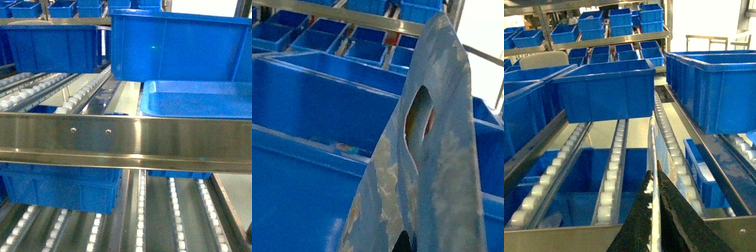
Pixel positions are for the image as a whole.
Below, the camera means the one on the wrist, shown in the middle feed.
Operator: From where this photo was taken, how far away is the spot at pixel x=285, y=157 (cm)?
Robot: 31.1
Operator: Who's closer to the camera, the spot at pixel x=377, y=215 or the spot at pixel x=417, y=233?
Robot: spot at pixel x=417, y=233
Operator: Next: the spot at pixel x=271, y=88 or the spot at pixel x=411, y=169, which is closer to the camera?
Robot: spot at pixel x=411, y=169
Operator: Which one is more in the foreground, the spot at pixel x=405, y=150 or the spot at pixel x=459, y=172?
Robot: spot at pixel x=459, y=172
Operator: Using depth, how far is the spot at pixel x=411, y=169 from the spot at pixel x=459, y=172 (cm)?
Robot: 3.9
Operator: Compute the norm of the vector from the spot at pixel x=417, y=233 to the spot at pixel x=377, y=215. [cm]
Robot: 4.7
